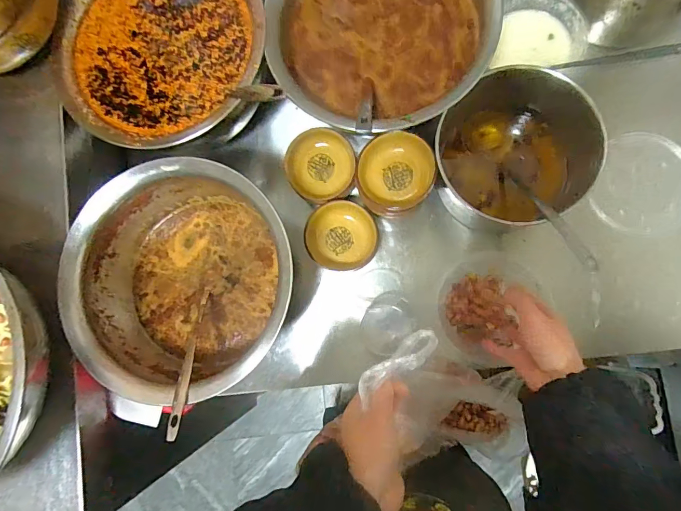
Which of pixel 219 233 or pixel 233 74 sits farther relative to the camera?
pixel 219 233

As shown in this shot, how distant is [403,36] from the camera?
55.2cm

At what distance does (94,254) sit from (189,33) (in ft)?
1.068

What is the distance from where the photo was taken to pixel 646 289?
22.10 inches

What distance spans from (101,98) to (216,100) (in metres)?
0.163

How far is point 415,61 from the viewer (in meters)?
0.546

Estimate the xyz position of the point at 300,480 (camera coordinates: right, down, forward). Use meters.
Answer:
(-0.031, 0.178, 0.321)

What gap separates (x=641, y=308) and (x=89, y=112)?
2.654 feet

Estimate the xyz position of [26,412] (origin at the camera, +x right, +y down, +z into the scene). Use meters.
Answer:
(-0.348, 0.175, 0.459)

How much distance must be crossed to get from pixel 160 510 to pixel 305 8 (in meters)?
1.400

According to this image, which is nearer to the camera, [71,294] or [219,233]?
[71,294]

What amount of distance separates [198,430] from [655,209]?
818 mm

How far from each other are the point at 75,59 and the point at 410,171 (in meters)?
0.486

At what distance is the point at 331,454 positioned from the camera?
0.325 m

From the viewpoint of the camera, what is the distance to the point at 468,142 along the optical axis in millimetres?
595

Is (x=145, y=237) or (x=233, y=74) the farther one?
(x=145, y=237)

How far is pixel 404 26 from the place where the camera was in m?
0.553

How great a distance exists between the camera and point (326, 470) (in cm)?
31.8

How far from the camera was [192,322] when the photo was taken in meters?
0.584

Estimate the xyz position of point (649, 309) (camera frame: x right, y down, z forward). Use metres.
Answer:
(0.438, 0.077, 0.561)

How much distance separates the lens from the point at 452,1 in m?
0.551
